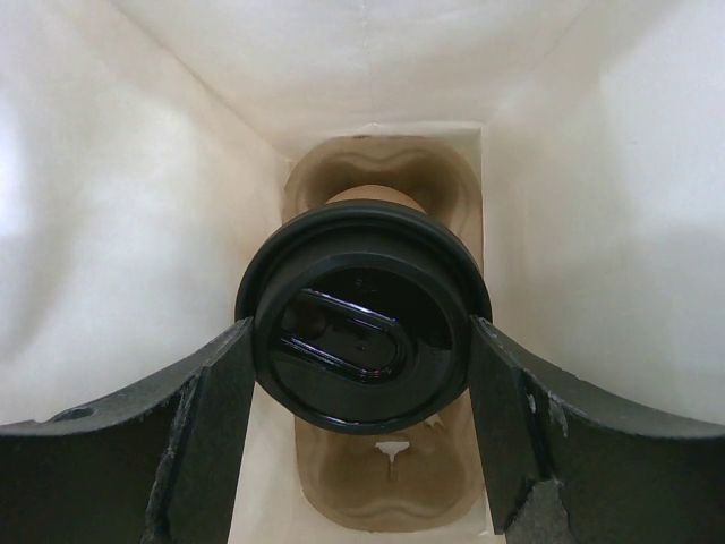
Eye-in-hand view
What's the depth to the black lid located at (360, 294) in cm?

13.6

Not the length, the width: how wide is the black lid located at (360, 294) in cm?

7.5

